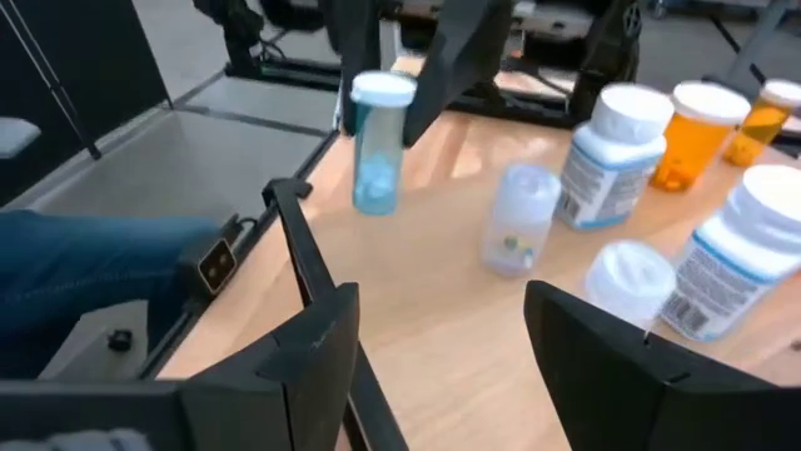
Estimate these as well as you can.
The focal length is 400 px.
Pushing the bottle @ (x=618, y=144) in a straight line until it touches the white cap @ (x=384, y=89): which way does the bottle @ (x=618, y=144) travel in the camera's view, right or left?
left
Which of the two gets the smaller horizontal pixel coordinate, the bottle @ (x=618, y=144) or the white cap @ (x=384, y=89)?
the white cap
